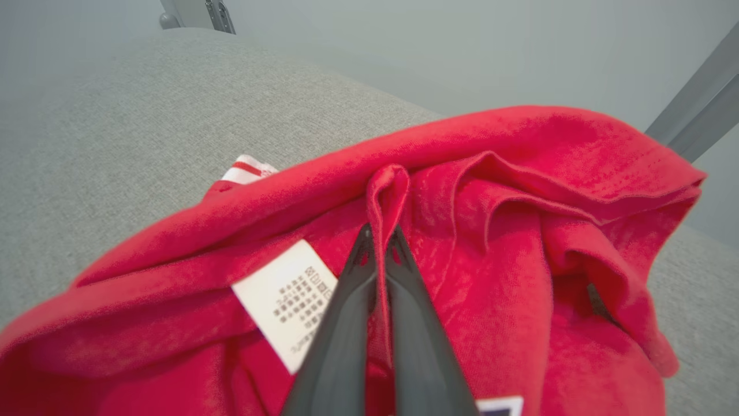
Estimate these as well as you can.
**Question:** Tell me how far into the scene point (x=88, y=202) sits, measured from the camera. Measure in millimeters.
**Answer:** 163mm.

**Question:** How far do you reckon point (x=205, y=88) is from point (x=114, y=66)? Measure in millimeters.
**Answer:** 130mm.

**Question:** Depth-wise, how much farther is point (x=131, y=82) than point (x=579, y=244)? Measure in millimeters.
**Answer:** 160mm.

